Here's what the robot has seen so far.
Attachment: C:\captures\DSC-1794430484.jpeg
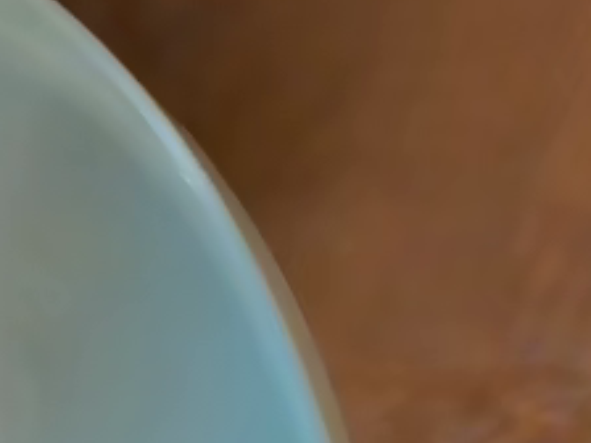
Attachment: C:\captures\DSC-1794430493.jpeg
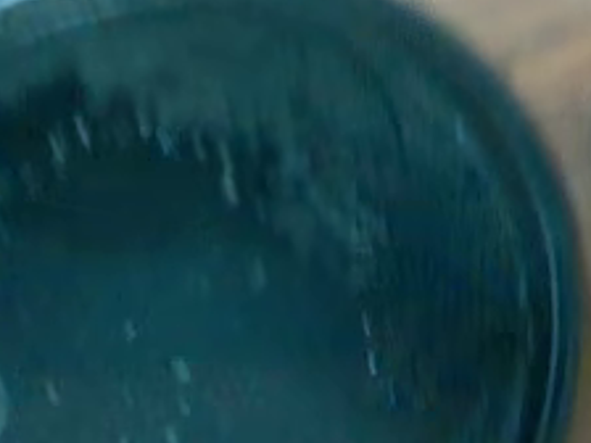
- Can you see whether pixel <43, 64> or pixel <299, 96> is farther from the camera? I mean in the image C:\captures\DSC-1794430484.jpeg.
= pixel <299, 96>
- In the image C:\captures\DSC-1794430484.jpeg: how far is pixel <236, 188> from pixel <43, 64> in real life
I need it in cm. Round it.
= 8
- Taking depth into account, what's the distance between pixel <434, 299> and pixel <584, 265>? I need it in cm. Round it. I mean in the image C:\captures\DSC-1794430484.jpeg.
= 4
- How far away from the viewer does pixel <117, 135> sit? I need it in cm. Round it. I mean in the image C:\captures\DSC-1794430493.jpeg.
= 38
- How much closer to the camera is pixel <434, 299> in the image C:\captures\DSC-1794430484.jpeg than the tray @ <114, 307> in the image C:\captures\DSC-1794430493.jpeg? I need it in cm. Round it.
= 12
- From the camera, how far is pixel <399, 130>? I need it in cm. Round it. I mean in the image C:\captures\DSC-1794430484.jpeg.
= 23
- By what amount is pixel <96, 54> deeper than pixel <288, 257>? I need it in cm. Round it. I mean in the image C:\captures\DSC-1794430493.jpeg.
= 7
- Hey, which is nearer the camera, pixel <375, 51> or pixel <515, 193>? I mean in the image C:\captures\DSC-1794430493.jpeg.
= pixel <515, 193>
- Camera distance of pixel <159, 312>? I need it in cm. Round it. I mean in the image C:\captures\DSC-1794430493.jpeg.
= 34
